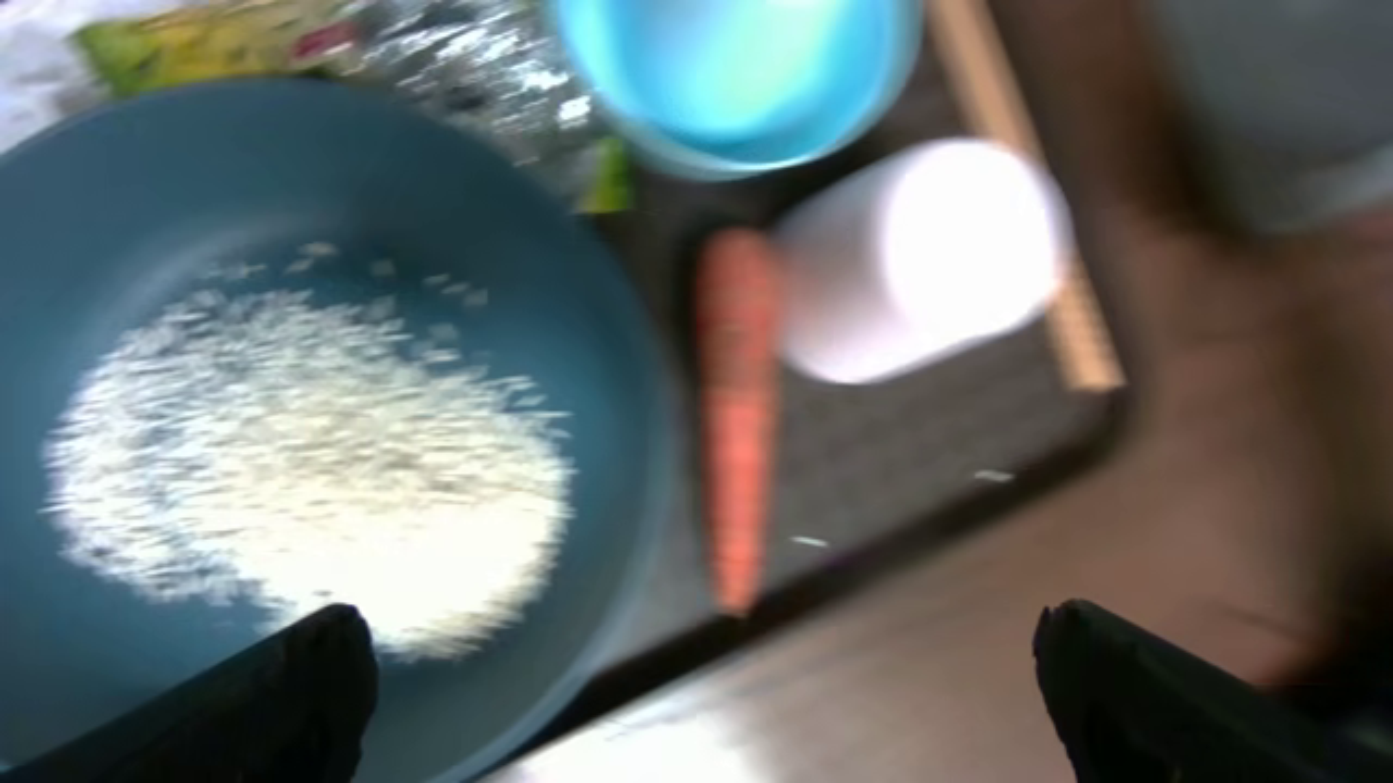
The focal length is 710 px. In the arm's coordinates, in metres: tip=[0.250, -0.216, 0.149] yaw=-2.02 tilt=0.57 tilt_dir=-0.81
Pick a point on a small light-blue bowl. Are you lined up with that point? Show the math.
Small light-blue bowl: pixel (743, 85)
Going straight down, the gripper lands at: (609, 530)
Gap right in the picture ≈ 0.041 m
Gap up in the picture ≈ 0.144 m
Picture right, in the arm's axes = (cos(yaw), sin(yaw)) = (cos(-2.02), sin(-2.02)) = (-0.434, -0.901)
Picture up, in the arm's axes = (-sin(yaw), cos(yaw)) = (0.901, -0.434)
Move = gap right * picture right + gap up * picture up = 0.041 * (-0.434, -0.901) + 0.144 * (0.901, -0.434) = (0.112, -0.099) m
New position = tip + move = (0.250, -0.216) + (0.112, -0.099) = (0.362, -0.315) m
Length of the move = sqrt(0.112^2 + (-0.099)^2) = 0.149 m
Lined up (within 0.02 m)? 0.149 >= 0.02, so no
